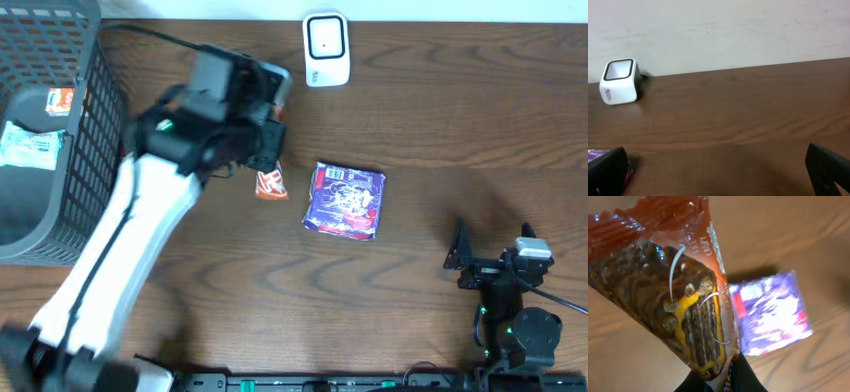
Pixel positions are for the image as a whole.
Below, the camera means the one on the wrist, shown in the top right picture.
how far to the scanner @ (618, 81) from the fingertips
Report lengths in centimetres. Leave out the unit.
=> 43
